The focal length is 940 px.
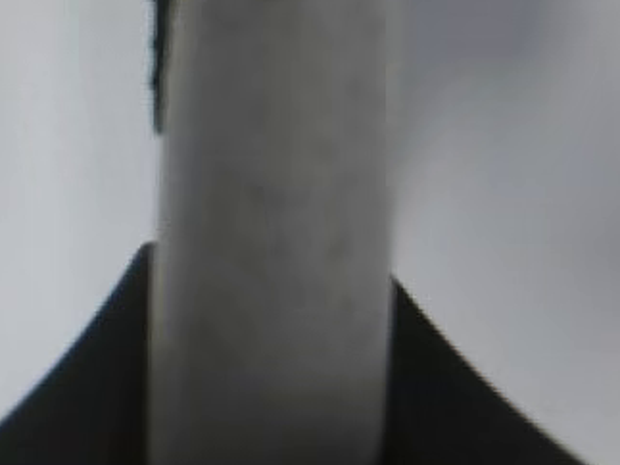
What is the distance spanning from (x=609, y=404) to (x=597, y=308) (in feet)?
0.126

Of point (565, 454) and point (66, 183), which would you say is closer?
point (565, 454)

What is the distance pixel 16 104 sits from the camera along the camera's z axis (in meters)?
0.209

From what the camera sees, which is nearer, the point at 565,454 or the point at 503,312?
the point at 565,454

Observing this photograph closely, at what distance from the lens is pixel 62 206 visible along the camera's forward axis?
0.744ft

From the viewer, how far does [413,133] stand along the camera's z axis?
8.95 inches

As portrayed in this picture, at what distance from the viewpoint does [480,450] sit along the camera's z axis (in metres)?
0.077

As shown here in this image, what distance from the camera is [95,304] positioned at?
0.808 feet

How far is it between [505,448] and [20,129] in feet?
0.536

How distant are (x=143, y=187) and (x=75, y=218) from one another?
19 mm

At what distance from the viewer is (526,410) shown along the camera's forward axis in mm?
289

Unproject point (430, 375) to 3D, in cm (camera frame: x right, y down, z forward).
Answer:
(1.1, 1.3, 8.8)

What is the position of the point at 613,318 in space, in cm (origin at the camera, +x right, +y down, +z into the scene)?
(8.4, 2.3, 27.1)

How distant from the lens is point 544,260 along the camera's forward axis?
25.6 cm

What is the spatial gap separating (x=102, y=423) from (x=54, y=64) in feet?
0.462

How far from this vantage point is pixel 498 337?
0.270 metres

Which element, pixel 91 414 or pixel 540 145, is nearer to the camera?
pixel 91 414

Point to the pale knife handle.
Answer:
[273,79]
